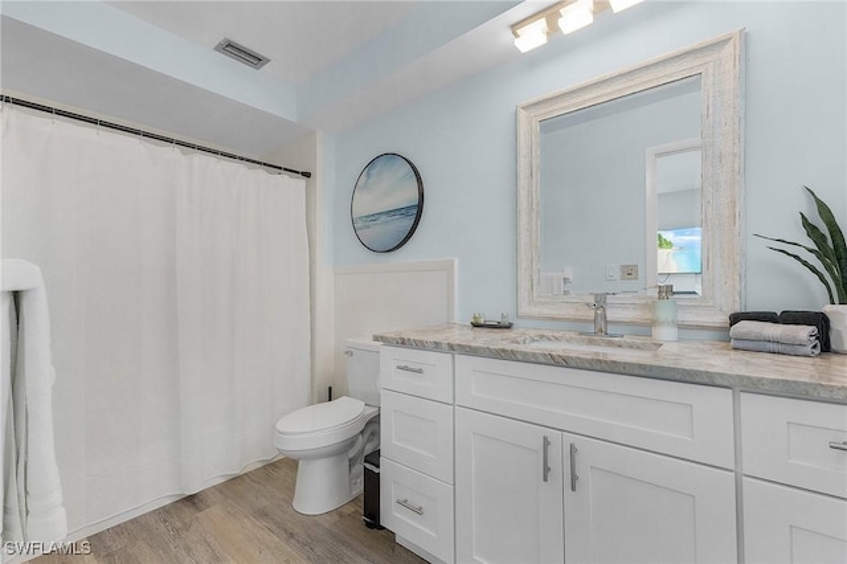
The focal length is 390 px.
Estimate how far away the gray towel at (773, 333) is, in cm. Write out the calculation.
Edge pixels: (730, 329), (816, 336)
Actual size ≈ 24.4 cm
Size in pixels = √((816 − 730)² + (336 − 329)²) = 86 px
Depth = focal length × actual size ÷ size in pixels = 390 × 24.4 ÷ 86 = 110.7 cm
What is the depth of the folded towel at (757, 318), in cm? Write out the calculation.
Edge pixels: (728, 319), (779, 316)
Actual size ≈ 15.7 cm
Size in pixels = √((779 − 728)² + (319 − 316)²) = 51 px
Depth = focal length × actual size ÷ size in pixels = 390 × 15.7 ÷ 51 = 120.1 cm
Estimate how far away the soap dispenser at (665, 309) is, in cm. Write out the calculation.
Edge pixels: (665, 283), (665, 341)
Actual size ≈ 20.6 cm
Size in pixels = 341 − 283 = 58 px
Depth = focal length × actual size ÷ size in pixels = 390 × 20.6 ÷ 58 = 138.5 cm
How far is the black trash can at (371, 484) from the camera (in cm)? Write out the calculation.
Edge pixels: (370, 452), (373, 529)
Actual size ≈ 34.1 cm
Size in pixels = √((373 − 370)² + (529 − 452)²) = 77 px
Depth = focal length × actual size ÷ size in pixels = 390 × 34.1 ÷ 77 = 172.7 cm
